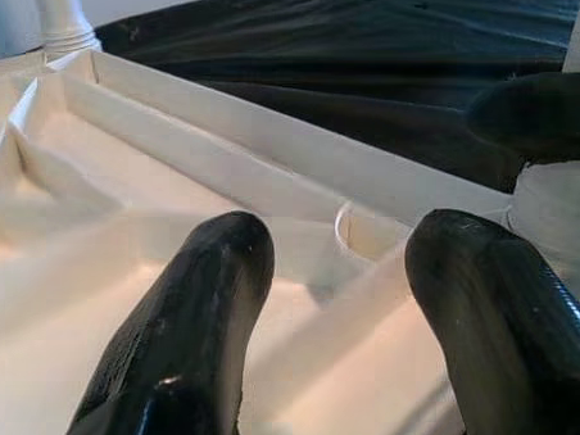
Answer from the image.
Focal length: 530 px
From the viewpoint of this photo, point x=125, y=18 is 654 millimeters away.
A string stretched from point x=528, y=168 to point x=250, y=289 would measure 144 millimeters.
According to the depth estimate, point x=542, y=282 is 67 millimeters from the camera.
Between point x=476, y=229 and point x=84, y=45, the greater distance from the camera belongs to point x=84, y=45.
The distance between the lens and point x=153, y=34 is 694 millimeters.
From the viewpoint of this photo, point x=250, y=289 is 84 millimeters away.
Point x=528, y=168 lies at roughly 189 millimeters from the camera.
